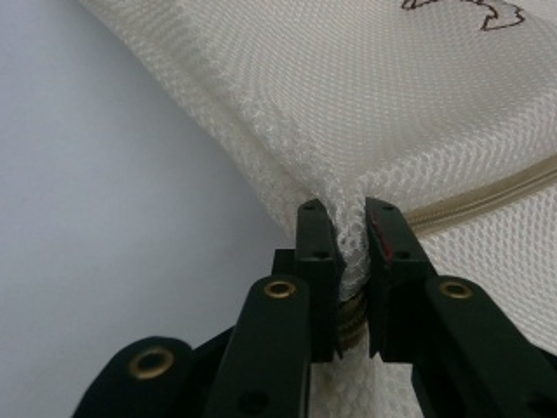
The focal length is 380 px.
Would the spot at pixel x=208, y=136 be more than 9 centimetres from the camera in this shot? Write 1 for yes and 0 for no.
1
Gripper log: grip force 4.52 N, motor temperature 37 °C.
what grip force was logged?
The logged grip force was 4.52 N.
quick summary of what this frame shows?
A black two-finger gripper is pinching the edge of a white mesh fabric item with a beige zipper, against a plain pale surface.
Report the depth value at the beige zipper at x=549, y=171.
Approximately 15.7 centimetres.
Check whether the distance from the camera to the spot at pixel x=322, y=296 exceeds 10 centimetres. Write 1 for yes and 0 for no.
0
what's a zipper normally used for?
It opens and closes a gap in fabric, such as the opening of a bag.
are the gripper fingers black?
Yes, they're black.
